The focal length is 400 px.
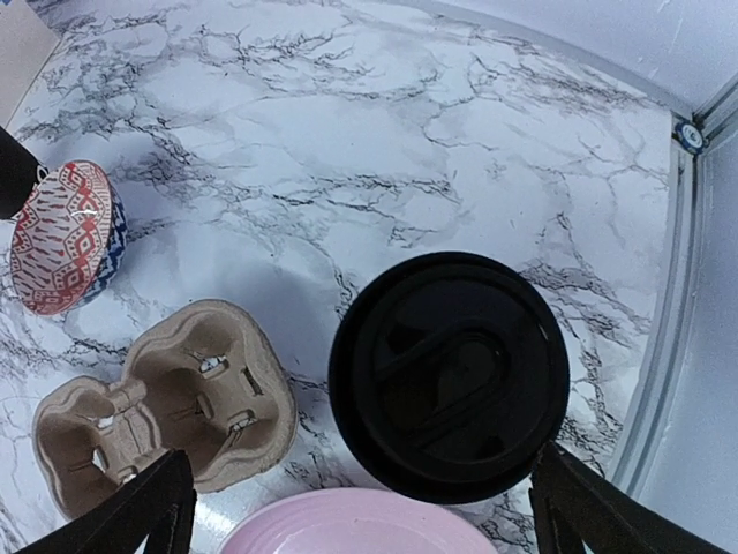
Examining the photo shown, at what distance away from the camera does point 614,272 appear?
24.4 centimetres

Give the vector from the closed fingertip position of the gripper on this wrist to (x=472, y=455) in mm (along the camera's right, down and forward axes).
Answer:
(41, 16, 42)

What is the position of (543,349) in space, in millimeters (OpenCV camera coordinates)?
(73, 30, 145)

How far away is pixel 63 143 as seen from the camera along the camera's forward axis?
12.57 inches

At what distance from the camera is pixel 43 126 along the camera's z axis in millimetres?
332

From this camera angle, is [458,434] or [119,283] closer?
[458,434]

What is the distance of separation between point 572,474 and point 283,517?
0.635 feet

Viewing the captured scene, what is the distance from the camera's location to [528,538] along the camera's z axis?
20.7cm

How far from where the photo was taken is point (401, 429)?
140mm

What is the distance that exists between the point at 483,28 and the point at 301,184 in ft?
0.736

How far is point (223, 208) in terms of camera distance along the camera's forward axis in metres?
0.280

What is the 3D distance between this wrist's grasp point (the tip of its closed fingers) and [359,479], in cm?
15.6

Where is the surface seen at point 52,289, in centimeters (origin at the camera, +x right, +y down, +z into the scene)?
(-24.5, 1.1, 25.2)

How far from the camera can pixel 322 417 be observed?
24.0 centimetres

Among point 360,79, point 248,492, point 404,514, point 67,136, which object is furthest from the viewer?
point 67,136

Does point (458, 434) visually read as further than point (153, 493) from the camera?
Yes

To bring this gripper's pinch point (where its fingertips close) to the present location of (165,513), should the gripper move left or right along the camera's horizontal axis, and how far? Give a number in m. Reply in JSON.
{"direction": "left", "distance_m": 0.048}

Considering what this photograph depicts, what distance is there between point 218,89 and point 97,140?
0.134 metres

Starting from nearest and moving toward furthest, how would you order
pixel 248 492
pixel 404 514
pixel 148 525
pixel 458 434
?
pixel 148 525, pixel 458 434, pixel 404 514, pixel 248 492

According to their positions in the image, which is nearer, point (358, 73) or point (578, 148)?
point (578, 148)

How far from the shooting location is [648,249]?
245mm

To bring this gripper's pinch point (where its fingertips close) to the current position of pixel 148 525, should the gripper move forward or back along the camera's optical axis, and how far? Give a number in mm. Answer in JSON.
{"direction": "back", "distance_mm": 27}

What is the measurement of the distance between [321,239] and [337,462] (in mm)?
147

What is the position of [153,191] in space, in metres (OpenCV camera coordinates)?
(-0.168, -0.068, 0.291)

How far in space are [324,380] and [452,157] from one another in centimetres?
17.8

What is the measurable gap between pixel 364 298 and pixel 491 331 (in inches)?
2.00

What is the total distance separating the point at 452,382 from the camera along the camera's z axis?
0.144 meters
